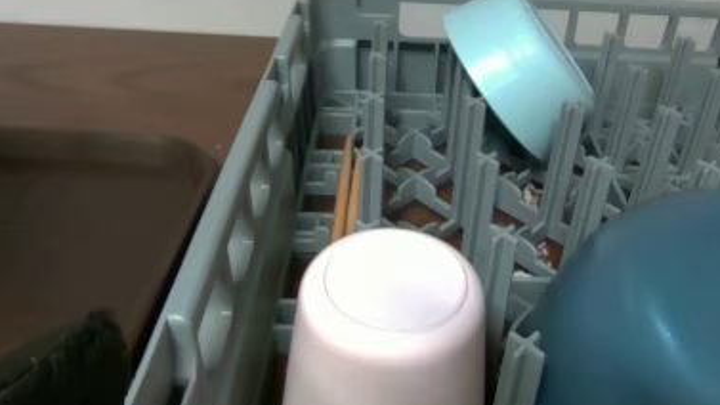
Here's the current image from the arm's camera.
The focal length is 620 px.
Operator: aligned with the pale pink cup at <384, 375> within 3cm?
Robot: No
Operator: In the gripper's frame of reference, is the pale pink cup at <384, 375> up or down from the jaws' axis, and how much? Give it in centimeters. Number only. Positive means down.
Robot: 5.9
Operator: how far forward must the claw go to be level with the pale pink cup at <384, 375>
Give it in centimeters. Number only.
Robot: 5.4
